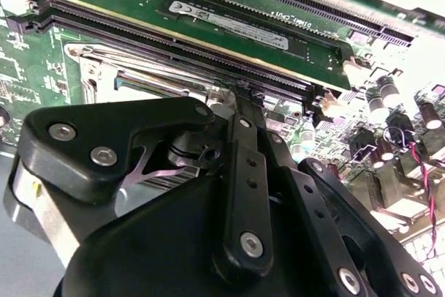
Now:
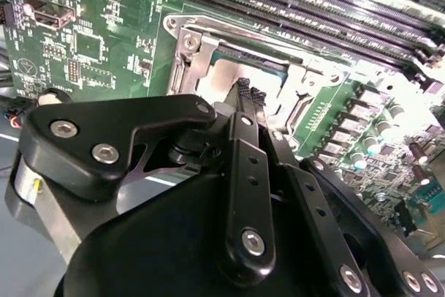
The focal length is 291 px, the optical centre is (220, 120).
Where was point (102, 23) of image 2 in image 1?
[10, 47]
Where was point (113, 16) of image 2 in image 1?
[18, 42]
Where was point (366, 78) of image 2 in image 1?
[270, 106]
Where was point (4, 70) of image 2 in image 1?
out of view
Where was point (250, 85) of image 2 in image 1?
hidden
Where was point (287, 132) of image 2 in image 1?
hidden
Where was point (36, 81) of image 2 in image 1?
out of view
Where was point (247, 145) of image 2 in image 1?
on the gripper
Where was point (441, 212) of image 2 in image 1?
hidden
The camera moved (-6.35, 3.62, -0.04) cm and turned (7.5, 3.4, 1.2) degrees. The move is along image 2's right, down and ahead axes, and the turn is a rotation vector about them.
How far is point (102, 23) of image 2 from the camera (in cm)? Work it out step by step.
In image 1: (10, 47)
Lens distortion: small
With the camera's turn undone = (10, 47) rotated by (-7.5, -3.4, -1.2) degrees = (-13, 89)
Shift in x = -13 - 102 = -115 px
Pixels from centre = -13 - 220 = -233 px
Depth = (focal length × move right - pixels from centre × move ahead) / shift = (291 × (-6.35) - (-233) × (-0.04)) / (-115) = (-1847.85 - 9.32) / (-115) = -1857.17 / (-115) = 16.1 cm
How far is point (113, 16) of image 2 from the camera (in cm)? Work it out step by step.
In image 1: (18, 42)
Lens distortion: small
With the camera's turn undone = (18, 42) rotated by (-7.5, -3.4, -1.2) degrees = (-4, 84)
Shift in x = -4 - 113 = -117 px
Pixels from centre = -4 - 220 = -224 px
Depth = (focal length × move right - pixels from centre × move ahead) / shift = (291 × (-6.35) - (-224) × (-0.04)) / (-117) = (-1847.85 - 8.96) / (-117) = -1856.81 / (-117) = 15.9 cm
